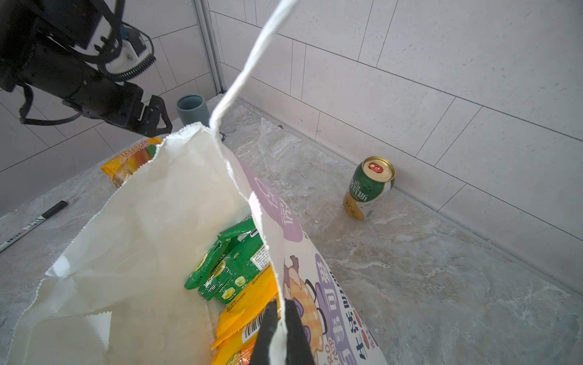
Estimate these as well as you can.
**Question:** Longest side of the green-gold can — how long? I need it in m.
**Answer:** 0.119 meters

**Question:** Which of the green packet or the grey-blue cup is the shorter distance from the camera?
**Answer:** The green packet

